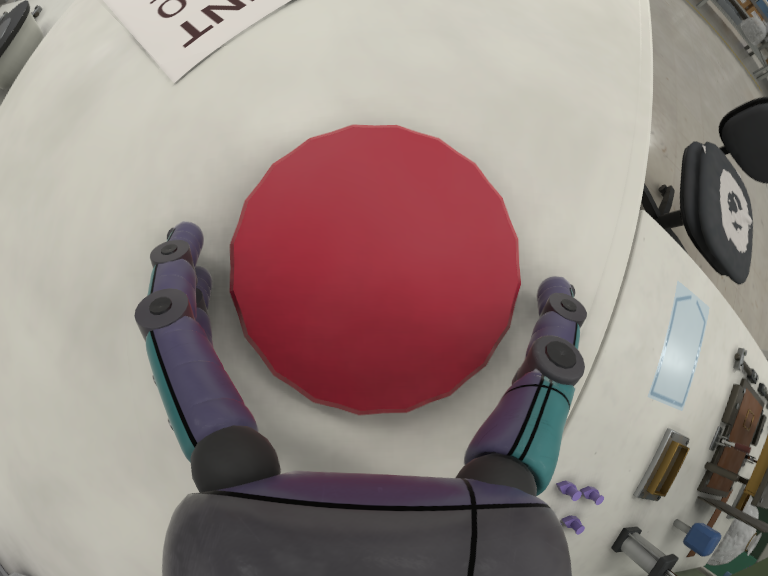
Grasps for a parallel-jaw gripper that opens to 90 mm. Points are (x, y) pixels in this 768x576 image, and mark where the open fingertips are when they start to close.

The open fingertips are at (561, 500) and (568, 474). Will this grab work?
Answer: Yes

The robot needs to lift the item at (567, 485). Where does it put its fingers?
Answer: [[564, 499], [569, 475]]

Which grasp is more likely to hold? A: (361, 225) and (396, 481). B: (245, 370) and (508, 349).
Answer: B

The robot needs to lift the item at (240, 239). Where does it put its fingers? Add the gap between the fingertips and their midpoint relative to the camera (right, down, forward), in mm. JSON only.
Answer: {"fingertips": [[229, 233], [470, 384]], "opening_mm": 90, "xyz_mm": [-10, 7, 98]}

